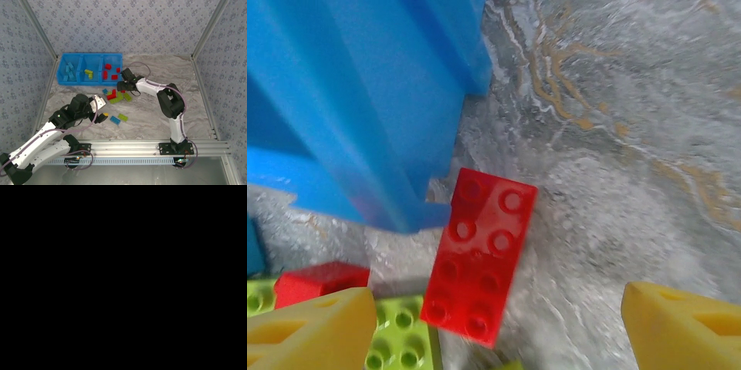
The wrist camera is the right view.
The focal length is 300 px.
To fit around the red brick @ column 479, row 255, the fingers should spread 31 mm.
Measured along its longest side, the red brick @ column 479, row 255 is about 63 mm.
